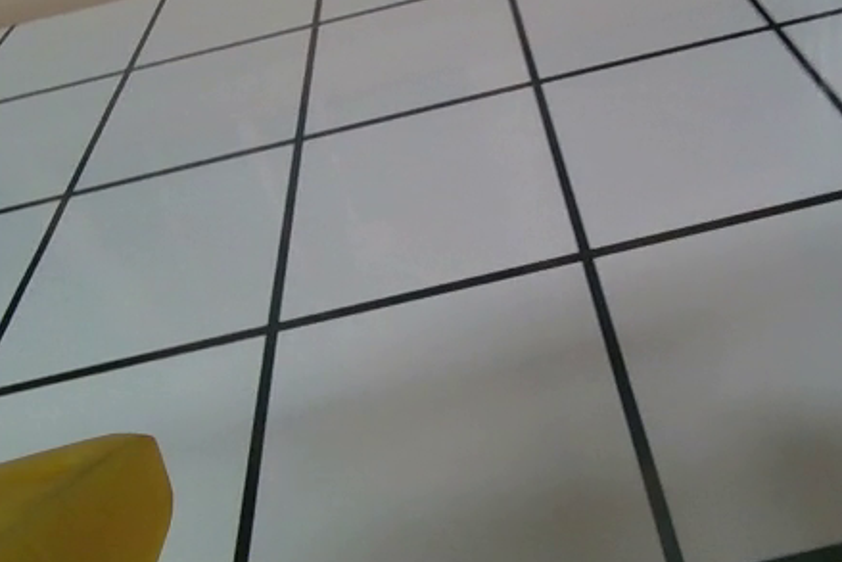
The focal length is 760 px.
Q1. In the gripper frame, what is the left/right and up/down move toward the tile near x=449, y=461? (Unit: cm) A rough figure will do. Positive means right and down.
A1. (-2, 7)

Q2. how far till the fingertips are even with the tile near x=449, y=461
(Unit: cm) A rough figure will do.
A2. 7

